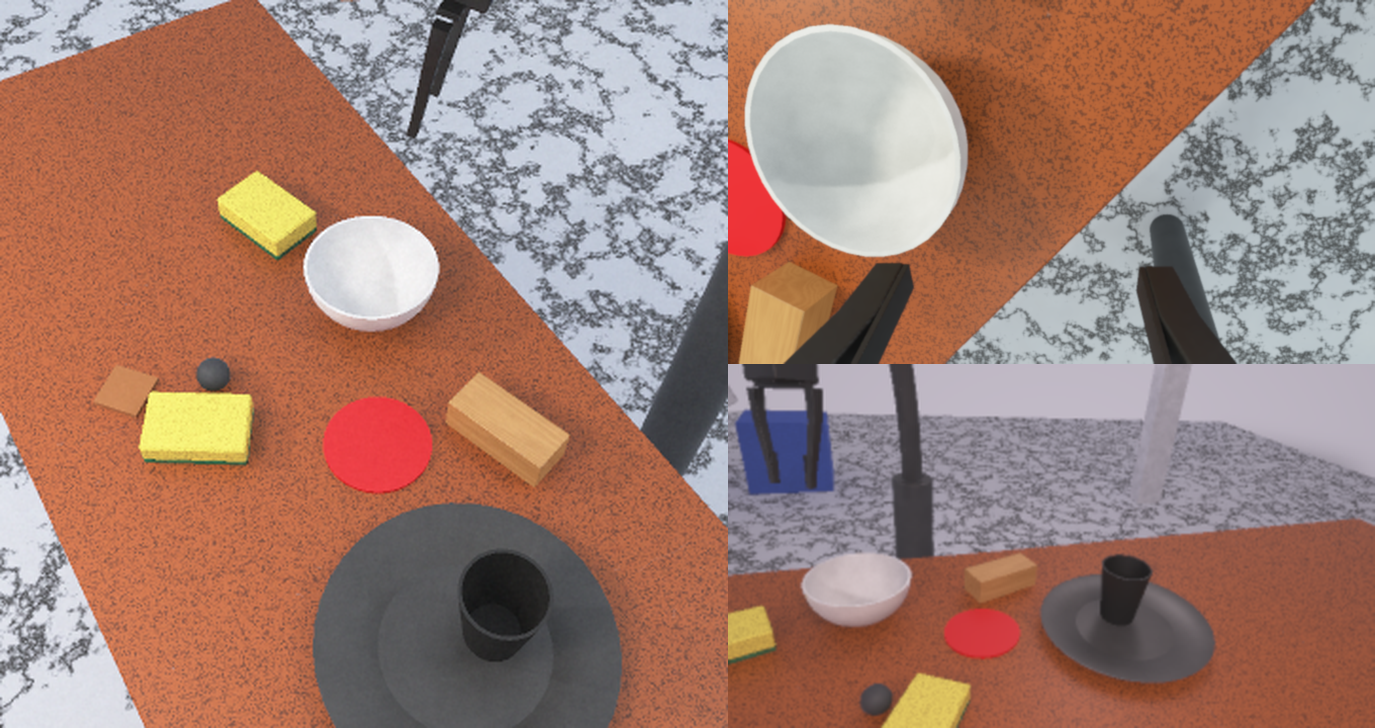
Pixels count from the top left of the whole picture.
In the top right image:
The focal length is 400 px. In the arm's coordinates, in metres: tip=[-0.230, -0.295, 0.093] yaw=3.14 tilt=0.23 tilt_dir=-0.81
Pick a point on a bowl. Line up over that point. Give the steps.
Bowl: at (855, 140)
Going straight down, the gripper lands at: (1080, 156)
Error right in the picture ≈ -0.158 m
Error up in the picture ≈ 0.006 m
Picture right, in the arm's axes = (cos(yaw), sin(yaw)) = (cos(3.14), sin(3.14)) = (-1.000, 0.002)
Picture up, in the arm's axes = (-sin(yaw), cos(yaw)) = (-0.002, -1.000)
Move = error right * picture right + error up * picture up = -0.158 * (-1.000, 0.002) + 0.006 * (-0.002, -1.000) = (0.158, -0.006) m
New position = tip + move = (-0.230, -0.295) + (0.158, -0.006) = (-0.072, -0.301) m
Length of the move = sqrt(0.158^2 + (-0.006)^2) = 0.158 m
Lined up to begin with (within 0.02 m)? 0.158 >= 0.02, so no
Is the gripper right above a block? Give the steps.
Block: at (785, 313)
Going straight down, the gripper lands at: (1080, 156)
Error right in the picture ≈ -0.216 m
Error up in the picture ≈ -0.122 m
Picture right, in the arm's axes = (cos(yaw), sin(yaw)) = (cos(3.14), sin(3.14)) = (-1.000, 0.002)
Picture up, in the arm's axes = (-sin(yaw), cos(yaw)) = (-0.002, -1.000)
Move = error right * picture right + error up * picture up = -0.216 * (-1.000, 0.002) + (-0.122) * (-0.002, -1.000) = (0.216, 0.122) m
New position = tip + move = (-0.230, -0.295) + (0.216, 0.122) = (-0.014, -0.173) m
Length of the move = sqrt(0.216^2 + 0.122^2) = 0.248 m
Lined up (within 0.02 m)? 0.248 >= 0.02, so no
